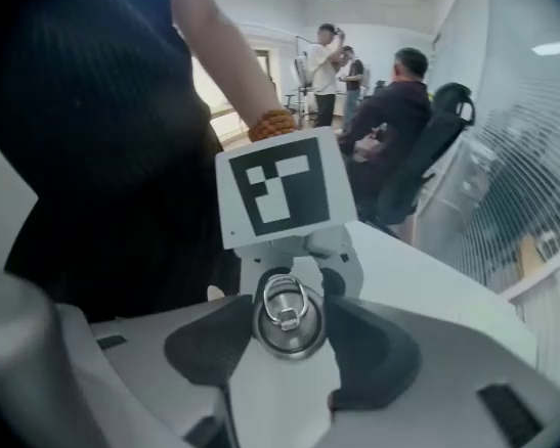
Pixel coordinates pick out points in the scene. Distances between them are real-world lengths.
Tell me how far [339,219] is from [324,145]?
0.046 meters

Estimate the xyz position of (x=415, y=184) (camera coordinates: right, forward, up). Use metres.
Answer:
(0.669, 0.598, 0.194)

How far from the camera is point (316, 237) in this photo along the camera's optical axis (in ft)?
0.330

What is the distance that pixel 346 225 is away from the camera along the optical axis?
0.316 meters

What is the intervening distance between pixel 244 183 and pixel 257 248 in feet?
0.220

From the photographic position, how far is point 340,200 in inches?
3.52

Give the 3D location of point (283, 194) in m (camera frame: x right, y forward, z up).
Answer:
(0.002, 0.089, 0.017)

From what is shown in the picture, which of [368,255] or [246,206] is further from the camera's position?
[368,255]

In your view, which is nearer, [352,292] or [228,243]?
[228,243]

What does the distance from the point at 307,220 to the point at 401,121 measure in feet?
2.349

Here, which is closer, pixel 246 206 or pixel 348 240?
pixel 246 206

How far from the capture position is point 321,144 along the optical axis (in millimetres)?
79

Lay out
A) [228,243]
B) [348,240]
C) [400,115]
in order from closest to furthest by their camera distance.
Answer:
[228,243], [348,240], [400,115]

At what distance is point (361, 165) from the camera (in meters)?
0.711

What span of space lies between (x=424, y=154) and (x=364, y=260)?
0.618 metres

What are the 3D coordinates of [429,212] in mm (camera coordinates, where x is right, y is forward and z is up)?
(1223, 951, 91)

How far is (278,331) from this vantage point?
9.0cm

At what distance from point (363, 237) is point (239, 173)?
0.290 m

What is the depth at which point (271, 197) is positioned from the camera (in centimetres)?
8.9

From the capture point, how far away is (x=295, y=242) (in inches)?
4.64

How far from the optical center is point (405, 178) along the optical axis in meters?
0.584

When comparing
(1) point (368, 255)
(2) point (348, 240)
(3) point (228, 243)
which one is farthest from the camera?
(1) point (368, 255)
